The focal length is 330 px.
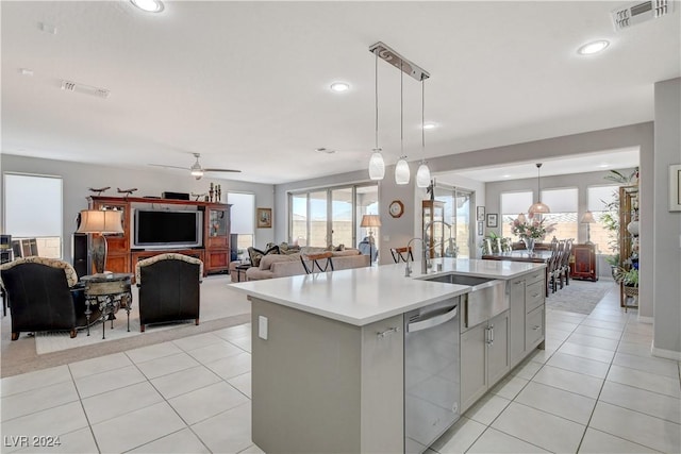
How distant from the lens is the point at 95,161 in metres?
6.95

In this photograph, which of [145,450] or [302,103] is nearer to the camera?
[145,450]

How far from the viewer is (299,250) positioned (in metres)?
8.14

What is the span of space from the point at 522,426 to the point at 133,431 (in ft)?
8.25

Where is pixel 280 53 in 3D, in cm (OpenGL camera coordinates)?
(-48, 138, -263)

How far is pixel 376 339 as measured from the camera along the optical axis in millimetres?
1532

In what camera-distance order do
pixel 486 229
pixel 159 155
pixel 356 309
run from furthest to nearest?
pixel 486 229, pixel 159 155, pixel 356 309

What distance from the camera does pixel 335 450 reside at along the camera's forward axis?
5.06 feet

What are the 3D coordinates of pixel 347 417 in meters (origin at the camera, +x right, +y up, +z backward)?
(0.03, -0.86, -1.50)

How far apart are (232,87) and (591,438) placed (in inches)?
155

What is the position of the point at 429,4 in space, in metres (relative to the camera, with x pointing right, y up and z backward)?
(0.55, 1.38, -2.06)

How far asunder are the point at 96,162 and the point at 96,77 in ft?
16.6

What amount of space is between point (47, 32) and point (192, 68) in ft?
3.10

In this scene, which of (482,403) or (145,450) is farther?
(482,403)

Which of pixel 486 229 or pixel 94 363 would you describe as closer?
pixel 94 363

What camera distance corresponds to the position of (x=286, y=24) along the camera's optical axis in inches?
89.2

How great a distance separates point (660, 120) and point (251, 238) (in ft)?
29.7

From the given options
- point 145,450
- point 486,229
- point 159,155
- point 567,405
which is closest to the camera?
point 145,450

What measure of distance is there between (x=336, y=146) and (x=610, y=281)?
7.39 m

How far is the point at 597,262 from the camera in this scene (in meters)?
8.30

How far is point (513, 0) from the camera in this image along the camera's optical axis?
6.67ft

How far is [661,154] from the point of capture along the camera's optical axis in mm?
3229

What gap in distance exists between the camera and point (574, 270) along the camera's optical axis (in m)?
8.31
